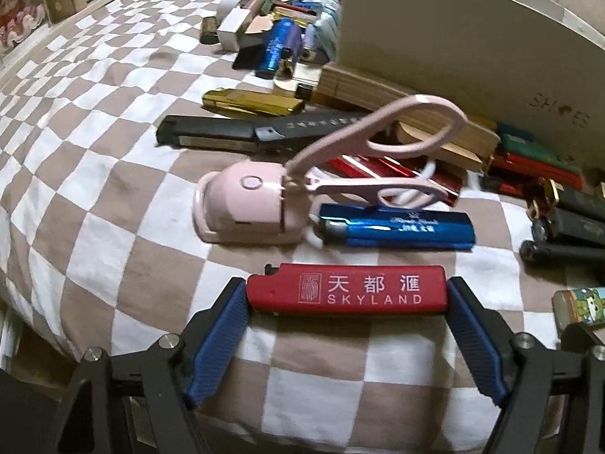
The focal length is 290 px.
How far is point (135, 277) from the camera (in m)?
0.11
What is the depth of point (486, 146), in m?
0.17
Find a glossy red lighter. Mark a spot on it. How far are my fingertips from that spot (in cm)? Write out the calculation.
Where the fingertips would meet: pixel (343, 280), depth ≈ 13.1 cm
Glossy red lighter: pixel (347, 289), depth ≈ 10.6 cm
Forward = object depth - fingertip depth = 10.6 - 13.1 = -2.5 cm
Right of the fingertips ≈ 0.1 cm
Down from the fingertips ≈ -0.3 cm
Distance = √(forward² + right² + down²) = √((-2.5)² + 0.1² + (-0.3)²) = 2.5 cm
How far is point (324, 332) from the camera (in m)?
0.11
